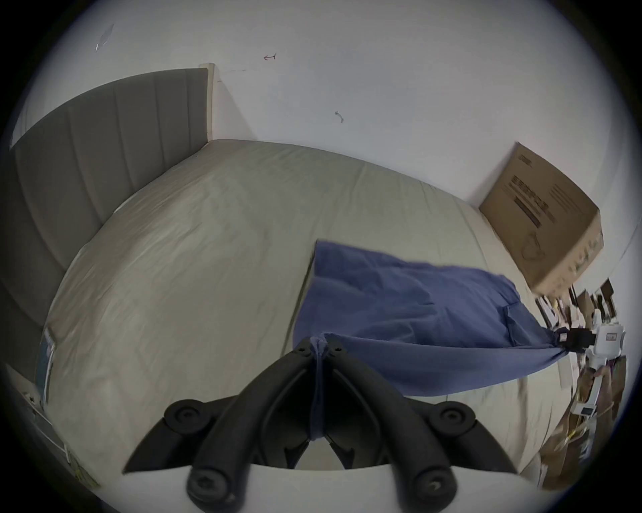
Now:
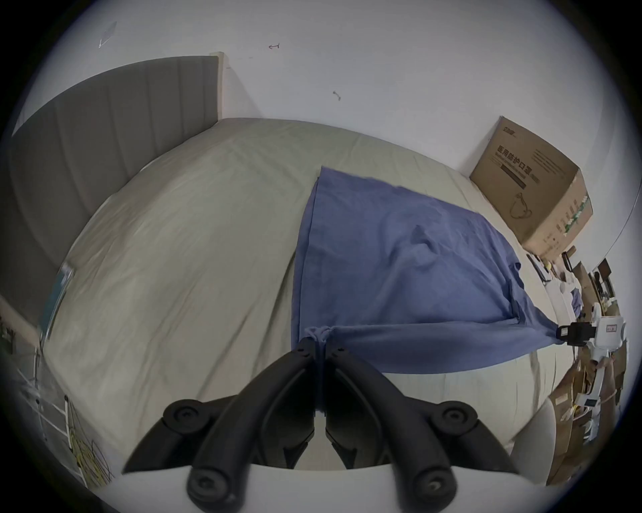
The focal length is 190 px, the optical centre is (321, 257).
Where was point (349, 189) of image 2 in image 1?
[343, 267]
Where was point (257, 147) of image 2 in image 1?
[239, 189]
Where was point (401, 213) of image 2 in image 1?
[406, 301]
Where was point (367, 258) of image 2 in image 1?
hidden
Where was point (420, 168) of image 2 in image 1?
[430, 207]
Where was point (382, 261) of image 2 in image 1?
hidden
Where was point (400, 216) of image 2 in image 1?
[405, 308]
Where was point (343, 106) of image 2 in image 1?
[346, 129]
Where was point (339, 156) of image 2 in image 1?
[337, 202]
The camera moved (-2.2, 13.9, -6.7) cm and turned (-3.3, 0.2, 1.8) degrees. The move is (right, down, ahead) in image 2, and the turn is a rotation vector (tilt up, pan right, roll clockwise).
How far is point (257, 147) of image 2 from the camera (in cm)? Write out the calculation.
Match in image 1: (239, 189)
Lens distortion: too large to triangulate
Depth ~ 47.8 cm
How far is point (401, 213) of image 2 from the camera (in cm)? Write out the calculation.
Match in image 1: (406, 301)
Lens distortion: too large to triangulate
Depth ~ 35.4 cm
